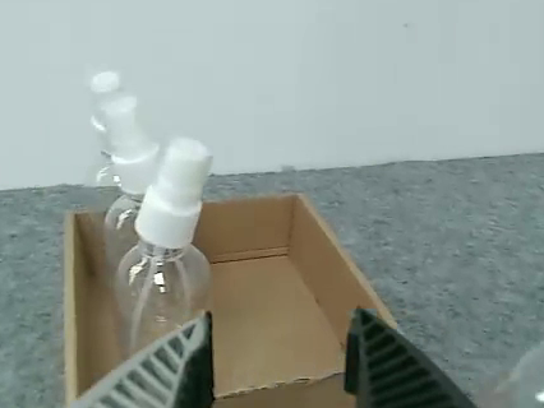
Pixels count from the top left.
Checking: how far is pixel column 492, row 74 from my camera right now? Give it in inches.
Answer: 22.0 in.
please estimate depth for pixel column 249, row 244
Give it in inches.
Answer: 16.2 in.
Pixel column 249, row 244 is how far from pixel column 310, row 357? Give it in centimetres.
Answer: 10.6 cm.
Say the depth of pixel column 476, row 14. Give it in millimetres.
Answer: 519 mm.
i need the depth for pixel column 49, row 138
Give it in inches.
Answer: 18.7 in.
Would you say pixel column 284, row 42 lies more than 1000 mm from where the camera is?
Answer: No.
